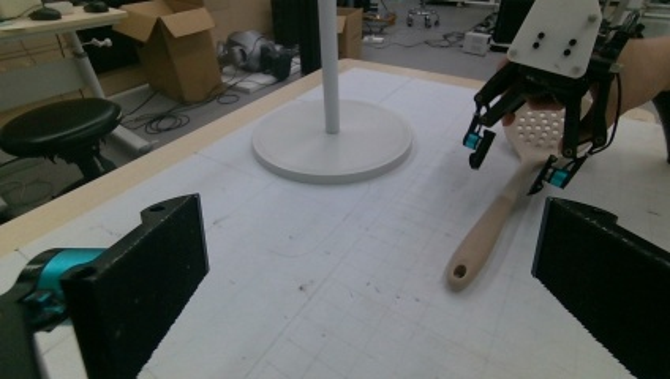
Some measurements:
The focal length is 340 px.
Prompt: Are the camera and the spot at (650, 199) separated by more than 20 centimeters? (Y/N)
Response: Y.

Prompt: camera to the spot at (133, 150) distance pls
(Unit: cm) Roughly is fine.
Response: Looks like 164 centimeters.

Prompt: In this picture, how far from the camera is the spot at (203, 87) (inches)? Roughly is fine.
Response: The camera is 87 inches from the spot at (203, 87).

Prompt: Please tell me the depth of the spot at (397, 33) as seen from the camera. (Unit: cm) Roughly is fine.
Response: Approximately 356 centimeters.

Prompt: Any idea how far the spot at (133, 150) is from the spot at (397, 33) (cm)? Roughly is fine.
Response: 289 centimeters

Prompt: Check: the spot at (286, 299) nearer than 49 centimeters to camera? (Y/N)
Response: Y.

